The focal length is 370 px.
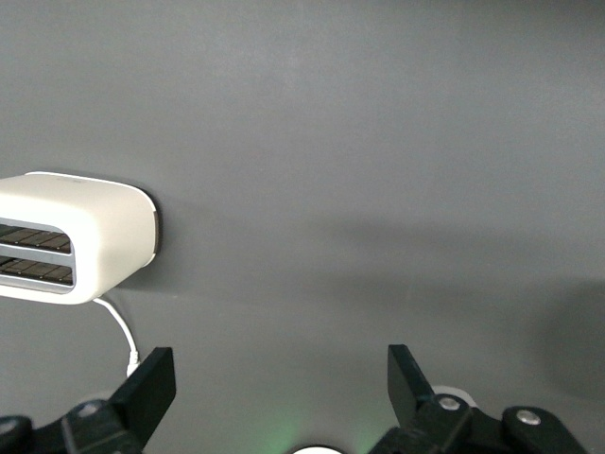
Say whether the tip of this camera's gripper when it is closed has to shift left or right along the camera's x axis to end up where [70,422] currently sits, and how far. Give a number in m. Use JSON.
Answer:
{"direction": "left", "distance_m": 0.056}

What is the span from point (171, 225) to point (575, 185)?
594mm

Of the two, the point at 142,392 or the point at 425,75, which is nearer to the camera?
the point at 142,392

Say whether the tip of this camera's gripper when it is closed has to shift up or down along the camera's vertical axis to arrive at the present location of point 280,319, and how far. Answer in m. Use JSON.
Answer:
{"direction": "down", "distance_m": 0.084}

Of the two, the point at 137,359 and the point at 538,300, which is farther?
the point at 137,359

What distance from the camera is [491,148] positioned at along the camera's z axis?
0.50 metres

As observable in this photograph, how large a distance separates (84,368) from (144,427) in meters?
0.68

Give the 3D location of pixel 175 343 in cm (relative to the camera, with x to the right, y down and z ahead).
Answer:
(-22.8, 19.7, 63.9)

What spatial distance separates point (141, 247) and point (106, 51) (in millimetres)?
281

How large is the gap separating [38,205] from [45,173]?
167 millimetres

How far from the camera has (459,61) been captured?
1.562 ft

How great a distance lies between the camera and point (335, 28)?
1.571 feet

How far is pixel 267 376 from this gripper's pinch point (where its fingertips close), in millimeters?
517

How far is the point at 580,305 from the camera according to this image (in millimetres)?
552

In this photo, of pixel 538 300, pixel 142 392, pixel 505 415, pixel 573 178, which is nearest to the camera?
pixel 505 415

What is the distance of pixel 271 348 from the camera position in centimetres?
62.3

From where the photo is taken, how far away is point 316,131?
1.699 ft

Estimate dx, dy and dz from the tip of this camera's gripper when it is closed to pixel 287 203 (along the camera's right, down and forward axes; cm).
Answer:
(-1.6, -10.3, 38.6)

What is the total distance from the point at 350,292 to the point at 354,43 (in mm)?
361

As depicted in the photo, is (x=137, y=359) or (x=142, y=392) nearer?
(x=142, y=392)

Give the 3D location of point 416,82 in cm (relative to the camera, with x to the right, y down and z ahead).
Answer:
(14.9, -19.9, 48.8)

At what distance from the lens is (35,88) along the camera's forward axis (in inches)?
21.13

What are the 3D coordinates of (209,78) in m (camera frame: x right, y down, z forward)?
(-0.134, -0.214, 0.511)

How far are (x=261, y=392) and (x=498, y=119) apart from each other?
576 millimetres

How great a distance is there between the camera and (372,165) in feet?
1.72

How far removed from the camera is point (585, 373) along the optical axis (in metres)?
0.58

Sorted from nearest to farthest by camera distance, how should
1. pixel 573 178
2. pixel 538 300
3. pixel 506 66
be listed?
1. pixel 506 66
2. pixel 573 178
3. pixel 538 300
